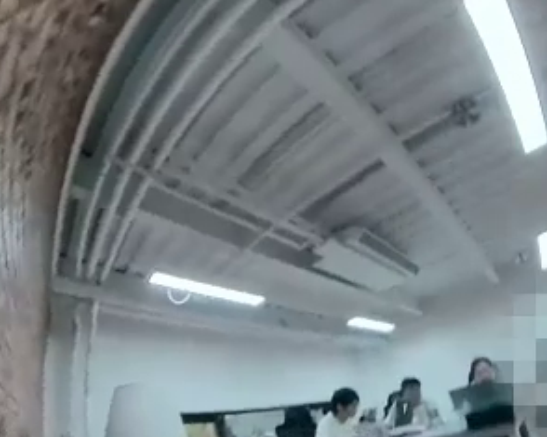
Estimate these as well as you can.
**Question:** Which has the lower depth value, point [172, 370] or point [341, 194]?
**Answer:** point [341, 194]

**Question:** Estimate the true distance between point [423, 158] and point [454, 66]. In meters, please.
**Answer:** ~0.86 metres

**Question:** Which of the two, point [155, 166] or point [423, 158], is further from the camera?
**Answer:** point [423, 158]

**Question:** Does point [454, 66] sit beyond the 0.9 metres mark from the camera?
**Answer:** yes

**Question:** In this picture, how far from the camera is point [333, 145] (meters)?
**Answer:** ~2.29 metres

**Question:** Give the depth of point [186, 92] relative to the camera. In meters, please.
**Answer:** ~1.70 metres

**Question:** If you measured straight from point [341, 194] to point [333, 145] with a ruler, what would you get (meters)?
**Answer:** ~0.56 metres

